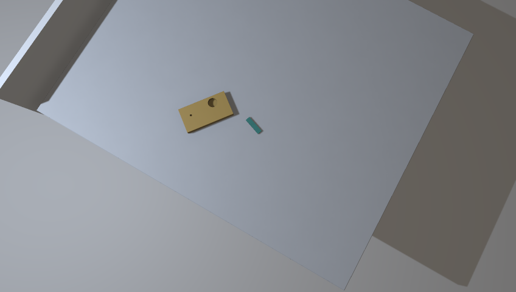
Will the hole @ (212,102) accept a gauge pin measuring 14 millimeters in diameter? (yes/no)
yes
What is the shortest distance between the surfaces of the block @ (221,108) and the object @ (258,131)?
about 43 millimeters
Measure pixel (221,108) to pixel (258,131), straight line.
about 141 millimeters
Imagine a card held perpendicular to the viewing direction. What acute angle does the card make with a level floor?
about 8 degrees
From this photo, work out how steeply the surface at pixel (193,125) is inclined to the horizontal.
about 0 degrees
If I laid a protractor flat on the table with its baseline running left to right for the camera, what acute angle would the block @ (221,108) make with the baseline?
about 23 degrees
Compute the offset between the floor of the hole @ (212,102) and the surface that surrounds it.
about 17 millimeters
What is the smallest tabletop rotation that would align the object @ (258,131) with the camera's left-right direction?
about 49 degrees
